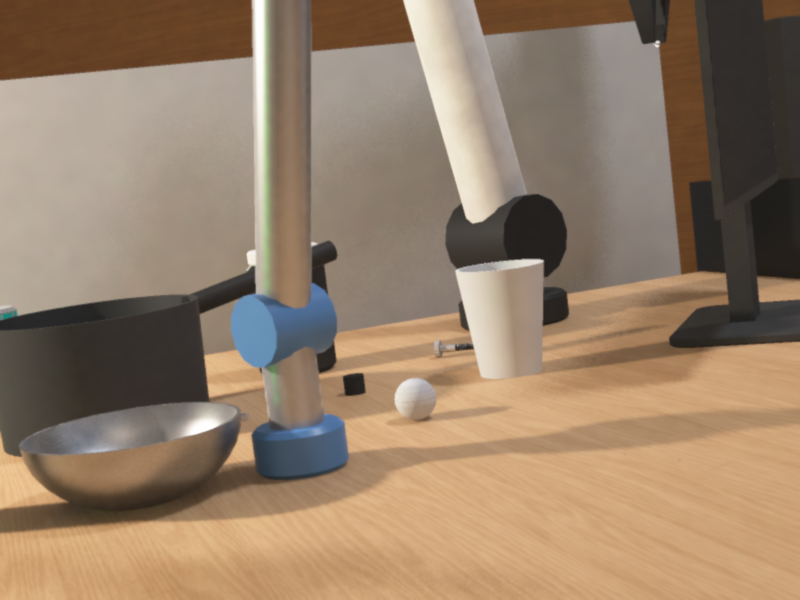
- How far does the cup near (x=505, y=316) lie from the point of view of this shot?
- Around 4.1 feet
- Give me the range from the camera to the bowl near (x=134, y=466).
- Around 2.9 feet
- Where along the depth axis is the cap near (x=354, y=384), counting from the camera?
- Around 4.1 feet
- Looking at this photo, what's the depth of the spot at pixel (x=468, y=102)?
- Around 5.0 feet
